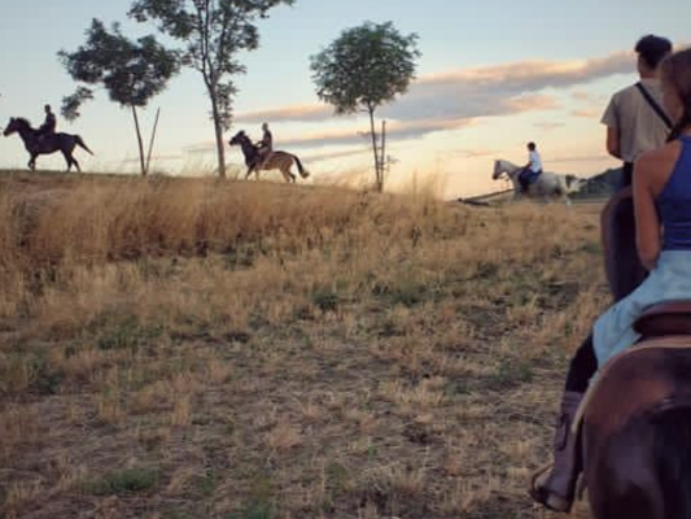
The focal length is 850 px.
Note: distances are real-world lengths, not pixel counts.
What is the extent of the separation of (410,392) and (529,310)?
299cm

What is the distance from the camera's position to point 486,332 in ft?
27.4

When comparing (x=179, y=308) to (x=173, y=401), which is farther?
(x=179, y=308)

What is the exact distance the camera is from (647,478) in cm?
231

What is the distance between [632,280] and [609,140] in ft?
10.2

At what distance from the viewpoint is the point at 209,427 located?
19.3 ft

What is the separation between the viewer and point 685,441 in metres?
2.32

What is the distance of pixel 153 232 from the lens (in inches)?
536

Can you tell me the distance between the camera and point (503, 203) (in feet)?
76.3

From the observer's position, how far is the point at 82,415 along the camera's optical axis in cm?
624

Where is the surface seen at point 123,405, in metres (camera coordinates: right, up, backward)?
(-1.64, -1.08, -6.37)

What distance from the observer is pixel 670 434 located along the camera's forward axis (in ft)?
7.63

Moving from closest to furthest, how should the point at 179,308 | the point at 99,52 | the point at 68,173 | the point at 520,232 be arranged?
1. the point at 179,308
2. the point at 520,232
3. the point at 68,173
4. the point at 99,52

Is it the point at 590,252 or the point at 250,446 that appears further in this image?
the point at 590,252

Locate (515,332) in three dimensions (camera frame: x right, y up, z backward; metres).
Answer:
(1.65, -0.71, -8.27)

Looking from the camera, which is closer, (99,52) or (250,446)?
(250,446)

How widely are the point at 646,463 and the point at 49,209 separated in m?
12.0

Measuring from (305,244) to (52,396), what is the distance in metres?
6.94

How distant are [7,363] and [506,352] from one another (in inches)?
172

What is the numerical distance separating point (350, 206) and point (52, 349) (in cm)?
860

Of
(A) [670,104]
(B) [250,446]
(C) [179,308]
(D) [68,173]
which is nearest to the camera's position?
(A) [670,104]

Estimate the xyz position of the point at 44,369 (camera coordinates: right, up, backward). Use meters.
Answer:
(-2.59, -0.94, -7.42)

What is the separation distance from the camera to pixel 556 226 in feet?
56.2
